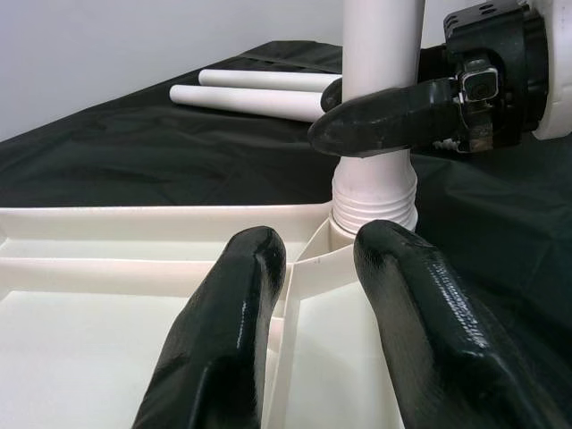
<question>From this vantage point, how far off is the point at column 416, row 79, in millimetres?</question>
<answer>169mm</answer>
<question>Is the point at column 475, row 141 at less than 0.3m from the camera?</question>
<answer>yes</answer>
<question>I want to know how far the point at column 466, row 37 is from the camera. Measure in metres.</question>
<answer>0.149m</answer>
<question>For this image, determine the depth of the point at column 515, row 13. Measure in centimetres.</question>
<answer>14.4cm</answer>
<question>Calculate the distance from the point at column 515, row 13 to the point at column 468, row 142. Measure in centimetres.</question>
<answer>5.1cm</answer>
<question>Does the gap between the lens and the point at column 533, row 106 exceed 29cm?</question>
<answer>no</answer>
